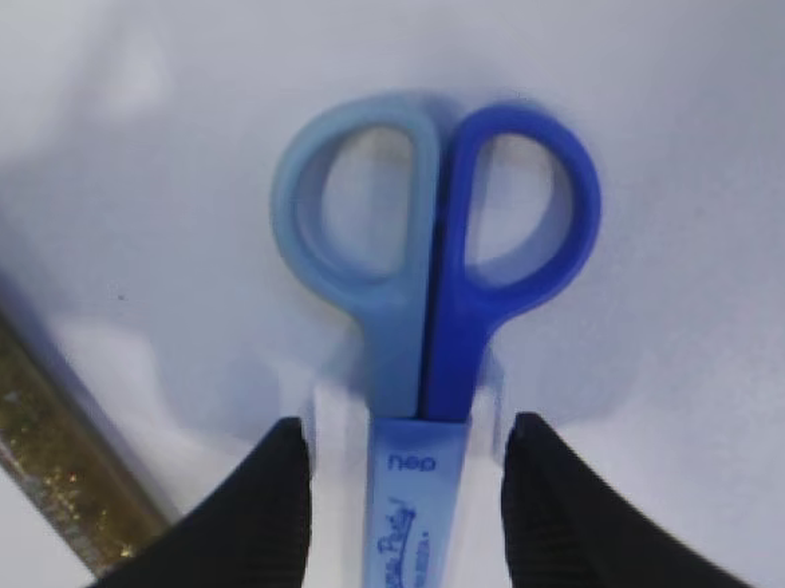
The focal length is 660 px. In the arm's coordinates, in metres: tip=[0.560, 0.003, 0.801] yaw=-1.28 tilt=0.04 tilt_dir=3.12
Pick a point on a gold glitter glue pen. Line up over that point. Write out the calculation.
Gold glitter glue pen: pixel (34, 429)
Spot straight below the gripper: (403, 434)
Error right in the picture: about -0.062 m
Error up in the picture: about 0.007 m
Picture right, in the arm's axes = (cos(yaw), sin(yaw)) = (cos(-1.28), sin(-1.28)) = (0.287, -0.958)
Picture up, in the arm's axes = (-sin(yaw), cos(yaw)) = (0.958, 0.287)
Move = error right * picture right + error up * picture up = -0.062 * (0.287, -0.958) + 0.007 * (0.958, 0.287) = (-0.011, 0.061) m
Target = tip + move = (0.560, 0.003) + (-0.011, 0.061) = (0.549, 0.064) m
Length of the move = sqrt((-0.011)^2 + 0.061^2) = 0.062 m
Lined up before moving (within 0.02 m)? 0.062 >= 0.02, so no
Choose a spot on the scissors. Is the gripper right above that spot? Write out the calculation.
Scissors: pixel (426, 318)
Spot straight below the gripper: (403, 434)
Error right in the picture: about 0.004 m
Error up in the picture: about 0.024 m
Picture right, in the arm's axes = (cos(yaw), sin(yaw)) = (cos(-1.28), sin(-1.28)) = (0.287, -0.958)
Picture up, in the arm's axes = (-sin(yaw), cos(yaw)) = (0.958, 0.287)
Move = error right * picture right + error up * picture up = 0.004 * (0.287, -0.958) + 0.024 * (0.958, 0.287) = (0.024, 0.003) m
Target = tip + move = (0.560, 0.003) + (0.024, 0.003) = (0.584, 0.006) m
Length of the move = sqrt(0.024^2 + 0.003^2) = 0.024 m
Lined up (within 0.02 m)? 0.024 >= 0.02, so no
